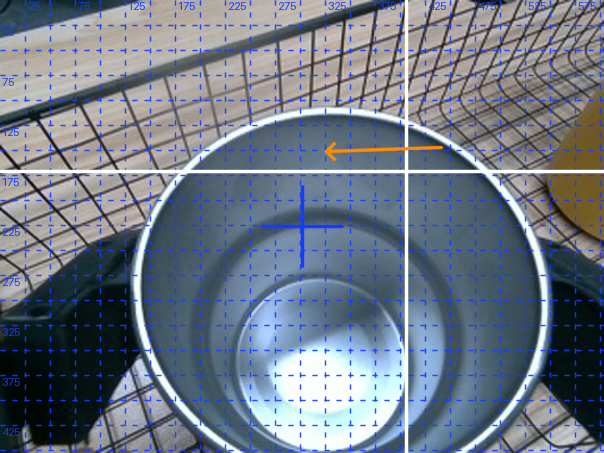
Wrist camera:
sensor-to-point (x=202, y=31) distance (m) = 0.251
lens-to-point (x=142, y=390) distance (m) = 0.143
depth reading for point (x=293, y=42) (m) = 0.247
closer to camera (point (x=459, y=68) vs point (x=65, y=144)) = point (x=65, y=144)
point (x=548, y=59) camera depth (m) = 0.242
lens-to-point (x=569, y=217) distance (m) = 0.183
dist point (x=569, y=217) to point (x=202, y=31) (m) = 0.223
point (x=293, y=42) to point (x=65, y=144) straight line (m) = 0.142
